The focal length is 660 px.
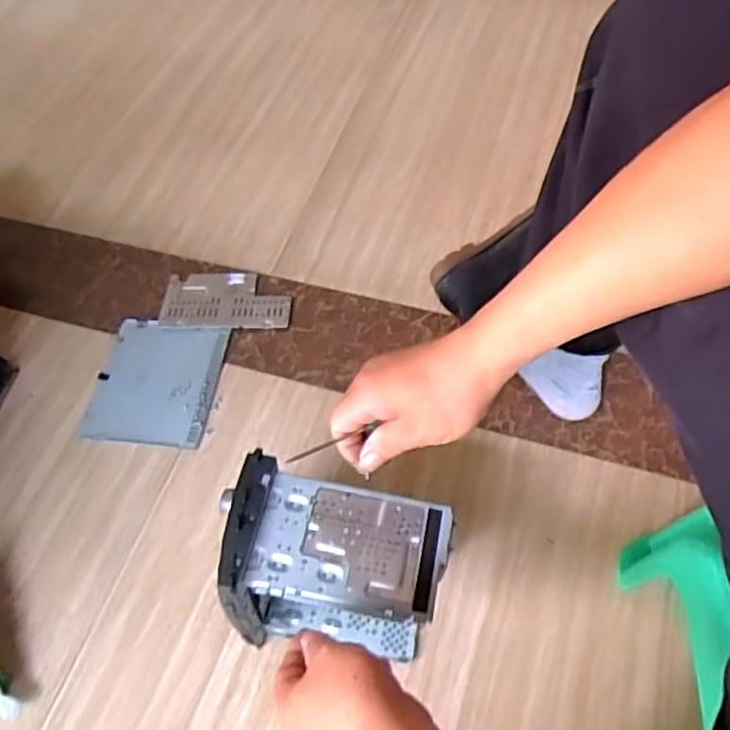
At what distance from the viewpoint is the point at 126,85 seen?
1.23 metres

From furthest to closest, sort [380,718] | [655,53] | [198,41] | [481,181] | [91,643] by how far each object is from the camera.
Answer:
[198,41] → [481,181] → [91,643] → [655,53] → [380,718]

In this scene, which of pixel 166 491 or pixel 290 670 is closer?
pixel 290 670

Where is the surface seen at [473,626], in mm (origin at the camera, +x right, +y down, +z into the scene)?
(111, 267, 677)

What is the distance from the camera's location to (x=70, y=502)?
2.557ft

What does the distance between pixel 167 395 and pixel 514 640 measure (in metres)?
0.50

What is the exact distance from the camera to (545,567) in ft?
2.31

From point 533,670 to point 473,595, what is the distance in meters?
0.09

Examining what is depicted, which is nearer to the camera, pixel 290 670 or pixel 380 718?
pixel 380 718

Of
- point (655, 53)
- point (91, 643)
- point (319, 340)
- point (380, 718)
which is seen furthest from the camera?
point (319, 340)

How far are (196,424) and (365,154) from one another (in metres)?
0.52

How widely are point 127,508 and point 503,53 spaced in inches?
38.89

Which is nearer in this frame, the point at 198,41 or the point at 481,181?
the point at 481,181

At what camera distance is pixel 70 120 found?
1.18m

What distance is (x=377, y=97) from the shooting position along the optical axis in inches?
43.63

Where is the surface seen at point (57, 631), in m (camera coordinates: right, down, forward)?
(-0.329, 0.284, 0.709)

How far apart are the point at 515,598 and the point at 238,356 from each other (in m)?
0.45

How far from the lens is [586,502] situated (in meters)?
0.74

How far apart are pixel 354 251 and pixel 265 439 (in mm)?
312

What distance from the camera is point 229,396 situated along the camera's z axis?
2.758 ft

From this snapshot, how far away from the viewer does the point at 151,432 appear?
0.82m

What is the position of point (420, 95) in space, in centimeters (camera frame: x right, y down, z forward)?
(9.2, -45.1, 111.3)

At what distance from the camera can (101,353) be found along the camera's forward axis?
88.9 centimetres
